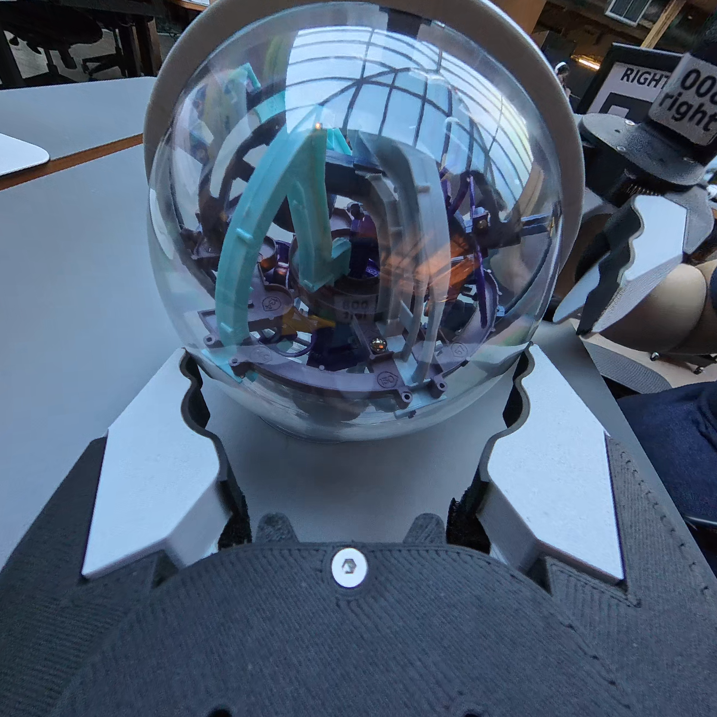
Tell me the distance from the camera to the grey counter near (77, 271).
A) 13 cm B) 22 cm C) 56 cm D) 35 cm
B
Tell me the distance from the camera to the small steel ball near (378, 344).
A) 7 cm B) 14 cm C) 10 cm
C
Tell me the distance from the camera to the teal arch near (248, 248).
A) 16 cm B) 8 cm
B
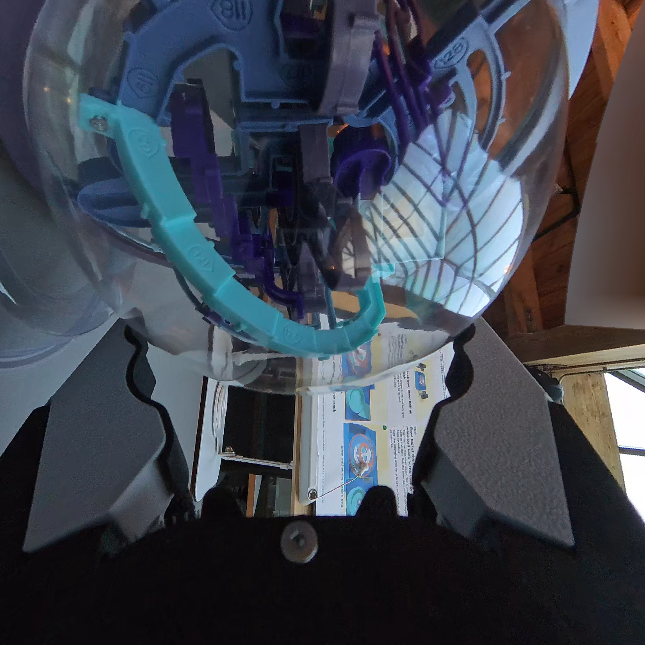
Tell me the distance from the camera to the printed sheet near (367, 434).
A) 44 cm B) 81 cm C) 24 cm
A
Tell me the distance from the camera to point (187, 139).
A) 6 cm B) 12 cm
A
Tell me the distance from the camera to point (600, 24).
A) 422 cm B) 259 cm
B
